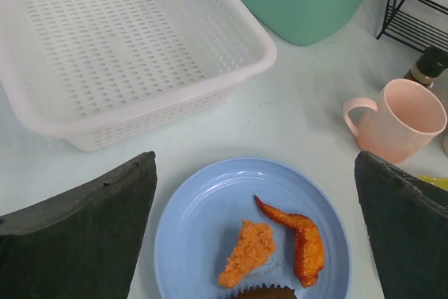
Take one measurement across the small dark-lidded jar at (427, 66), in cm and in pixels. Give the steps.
Actual span: about 3.6 cm
Edge pixels: (418, 59), (439, 75)
Apparent span = sqrt((439 - 418)^2 + (75 - 59)^2) = 26 px
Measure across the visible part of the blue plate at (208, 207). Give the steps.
Actual span: about 19.5 cm
Edge pixels: (157, 232), (344, 232)
Apparent span = 344 - 157 = 187 px
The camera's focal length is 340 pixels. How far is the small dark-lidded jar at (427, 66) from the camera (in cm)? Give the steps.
Depth = focal length * actual span / apparent span = 340 * 3.6 / 26 = 47.1 cm
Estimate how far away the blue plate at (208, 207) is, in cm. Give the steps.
Depth = focal length * actual span / apparent span = 340 * 19.5 / 187 = 35.5 cm
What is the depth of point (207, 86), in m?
0.340
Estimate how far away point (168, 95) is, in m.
0.321
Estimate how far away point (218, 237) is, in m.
0.351
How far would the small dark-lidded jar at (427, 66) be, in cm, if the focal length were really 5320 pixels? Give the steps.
Depth = focal length * actual span / apparent span = 5320 * 3.6 / 26 = 736.6 cm
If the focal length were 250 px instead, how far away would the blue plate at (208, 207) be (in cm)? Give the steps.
Depth = focal length * actual span / apparent span = 250 * 19.5 / 187 = 26.1 cm
